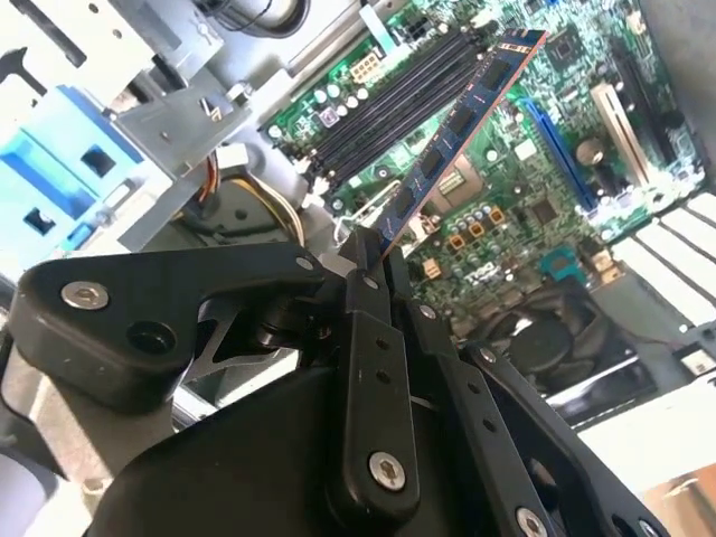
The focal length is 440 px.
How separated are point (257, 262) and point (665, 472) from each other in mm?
297

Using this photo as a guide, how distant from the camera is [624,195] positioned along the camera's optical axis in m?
0.34

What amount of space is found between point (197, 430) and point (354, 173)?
0.934ft

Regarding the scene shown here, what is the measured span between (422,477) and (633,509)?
43 millimetres

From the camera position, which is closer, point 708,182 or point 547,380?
point 547,380

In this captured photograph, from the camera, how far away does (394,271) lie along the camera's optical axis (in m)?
0.14

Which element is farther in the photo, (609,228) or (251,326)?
(609,228)

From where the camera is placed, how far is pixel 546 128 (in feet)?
1.02

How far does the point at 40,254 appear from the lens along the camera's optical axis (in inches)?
7.85

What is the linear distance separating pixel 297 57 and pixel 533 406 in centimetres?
28.8

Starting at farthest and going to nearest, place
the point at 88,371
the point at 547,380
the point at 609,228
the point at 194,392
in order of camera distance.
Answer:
the point at 609,228
the point at 547,380
the point at 194,392
the point at 88,371

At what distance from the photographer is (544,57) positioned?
11.72 inches

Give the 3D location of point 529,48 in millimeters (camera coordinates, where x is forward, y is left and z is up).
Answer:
(128, -50, 64)

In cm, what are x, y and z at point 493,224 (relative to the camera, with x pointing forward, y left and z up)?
(35.9, -11.1, 3.5)

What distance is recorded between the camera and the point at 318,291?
112mm

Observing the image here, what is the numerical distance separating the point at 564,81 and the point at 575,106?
2.1 cm

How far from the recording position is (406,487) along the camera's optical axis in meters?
0.06

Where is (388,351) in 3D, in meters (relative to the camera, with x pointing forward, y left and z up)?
(0.090, -0.006, -0.017)

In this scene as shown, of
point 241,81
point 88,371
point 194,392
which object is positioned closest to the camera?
point 88,371

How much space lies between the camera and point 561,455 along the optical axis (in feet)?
0.29

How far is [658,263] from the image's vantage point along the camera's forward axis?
1.059 ft

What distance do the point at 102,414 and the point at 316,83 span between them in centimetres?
28.4

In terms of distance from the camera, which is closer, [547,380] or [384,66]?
[547,380]
